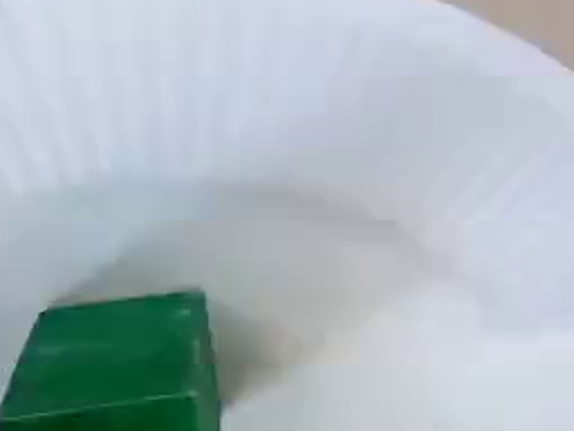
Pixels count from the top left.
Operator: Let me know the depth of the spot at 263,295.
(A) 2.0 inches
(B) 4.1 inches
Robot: B
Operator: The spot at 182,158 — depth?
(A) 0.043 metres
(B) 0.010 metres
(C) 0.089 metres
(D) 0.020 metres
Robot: C
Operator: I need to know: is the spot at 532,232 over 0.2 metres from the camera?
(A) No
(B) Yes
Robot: A
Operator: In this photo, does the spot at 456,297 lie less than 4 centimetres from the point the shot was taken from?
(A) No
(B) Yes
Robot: A
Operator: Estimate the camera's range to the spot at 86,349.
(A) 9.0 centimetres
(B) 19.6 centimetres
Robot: A
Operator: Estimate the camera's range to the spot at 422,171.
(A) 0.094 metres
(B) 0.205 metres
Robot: A
